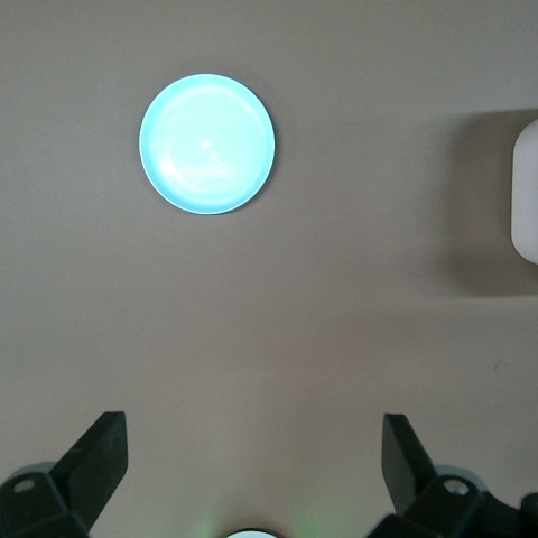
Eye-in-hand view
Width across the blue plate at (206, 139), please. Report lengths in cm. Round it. 18 centimeters
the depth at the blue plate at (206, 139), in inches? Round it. 24 inches
